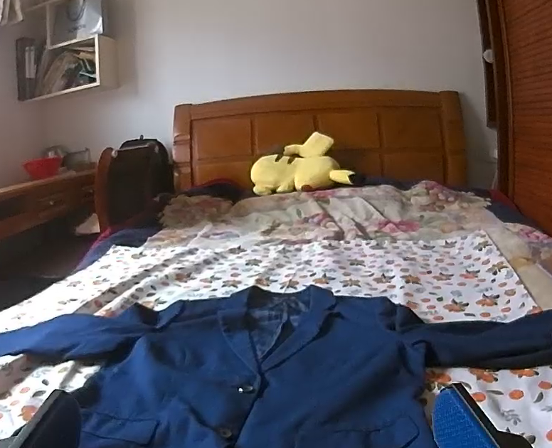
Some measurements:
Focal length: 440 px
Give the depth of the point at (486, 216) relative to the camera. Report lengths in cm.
approx. 145.2 cm
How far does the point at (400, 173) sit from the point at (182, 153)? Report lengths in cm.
approx. 109.6 cm
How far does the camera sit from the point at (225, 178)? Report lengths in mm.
approx. 2105 mm
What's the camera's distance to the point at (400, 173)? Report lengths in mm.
approx. 2052 mm
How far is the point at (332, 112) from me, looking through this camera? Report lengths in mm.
approx. 2105 mm
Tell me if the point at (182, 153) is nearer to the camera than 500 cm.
yep
